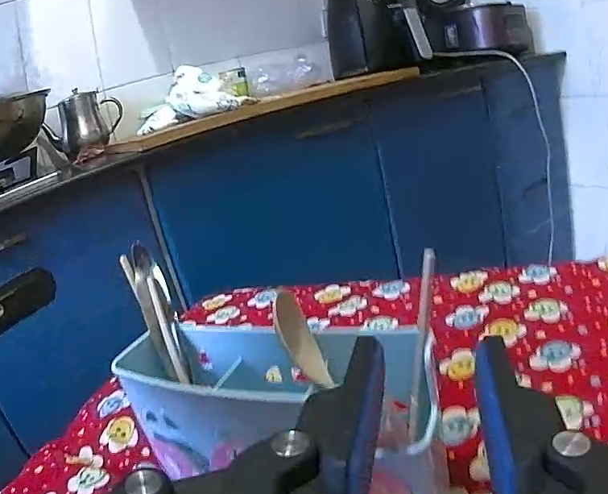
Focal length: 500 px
Prompt: Is the wooden spoon @ (299, 339) less than 60 cm from the camera?
Response: yes

Prompt: Figure out whether the spot at pixel (568, 493) or the spot at pixel (19, 307) is nearer the camera. Reply in plain English.
Response: The spot at pixel (568, 493).

Prompt: Depth to the red flowered tablecloth @ (594, 367), please. In centimeters, please. Reply in plain English.
Response: Depth: 31.3 cm.

Prompt: What is the true 3D distance from the wooden spoon @ (299, 339) to the light blue utensil caddy @ (215, 404)? In centimeters, please. Reply in plain English.
Response: About 6.0 cm.

Prompt: What's the depth of the light blue utensil caddy @ (215, 404) in this frame? In centimeters, please. Reply in plain English.
Response: The camera is 24.6 cm from the light blue utensil caddy @ (215, 404).

Prompt: What distance is there between the red flowered tablecloth @ (594, 367) and the thin stick @ (422, 320)? In centimeters, please. Reply in plain English.
Response: approx 17.4 cm

